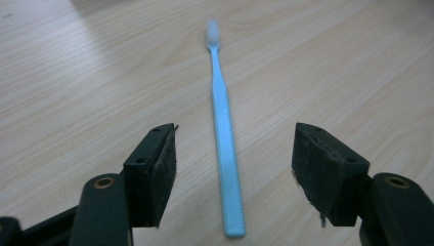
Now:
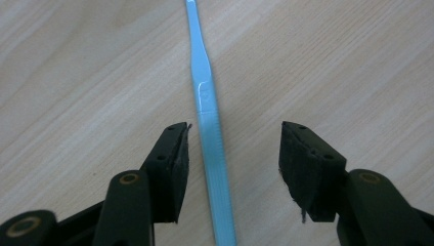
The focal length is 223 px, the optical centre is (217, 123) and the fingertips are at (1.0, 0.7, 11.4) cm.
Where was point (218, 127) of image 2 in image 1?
[229, 126]
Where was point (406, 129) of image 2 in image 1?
[385, 141]
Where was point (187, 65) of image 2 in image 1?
[209, 88]
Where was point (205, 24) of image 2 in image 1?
[223, 66]
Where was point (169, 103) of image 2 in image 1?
[192, 110]
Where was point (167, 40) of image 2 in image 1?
[196, 74]
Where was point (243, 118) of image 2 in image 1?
[249, 124]
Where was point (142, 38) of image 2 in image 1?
[179, 72]
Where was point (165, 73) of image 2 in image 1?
[193, 92]
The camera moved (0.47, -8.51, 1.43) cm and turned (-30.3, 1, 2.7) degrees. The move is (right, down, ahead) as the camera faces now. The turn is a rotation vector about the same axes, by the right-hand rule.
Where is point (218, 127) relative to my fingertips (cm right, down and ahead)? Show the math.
Match in image 1: (229, 126)
Lens distortion: small
Corrected for the turn = (229, 126) rotated by (30.3, -1, -2.7) degrees = (224, -4)
Parallax in y = -4 - 127 = -131 px
Pixels from centre = -4 - 123 = -127 px
Depth = (focal length * move down - pixels from centre * move ahead) / parallax = (223 * (-8.51) - (-127) * 1.43) / (-131) = (-1897.73 - (-181.61)) / (-131) = -1716.12 / (-131) = 13.1 cm
Right of the camera = (x - centre x) * depth / focal length = (218 - 217) * 13.1 / 223 = 0.1 cm
Down from the camera = (y - centre y) * depth / focal length = (127 - 123) * 13.1 / 223 = 0.2 cm
Offset = (right, down, depth) - fingertips = (0.1, 0.2, 13.1) - (1.0, 0.7, 11.4) = (-0.9, -0.5, 1.7) cm
Between the fingers? no
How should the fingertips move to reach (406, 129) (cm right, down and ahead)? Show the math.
Match in image 1: (385, 141)
Lens distortion: small
Corrected for the turn = (385, 141) rotated by (30.3, -1, -2.7) degrees = (396, 7)
Parallax in y = 7 - 129 = -122 px
Pixels from centre = 7 - 123 = -116 px
Depth = (focal length * move down - pixels from centre * move ahead) / parallax = (223 * (-8.51) - (-116) * 1.43) / (-122) = (-1897.73 - (-165.88)) / (-122) = -1731.85 / (-122) = 14.2 cm
Right of the camera: about 12.2 cm
Down from the camera: about 0.4 cm
Offset = (right, down, depth) - fingertips = (12.2, 0.4, 14.2) - (1.0, 0.7, 11.4) = (11.2, -0.3, 2.8) cm
Between the fingers? no
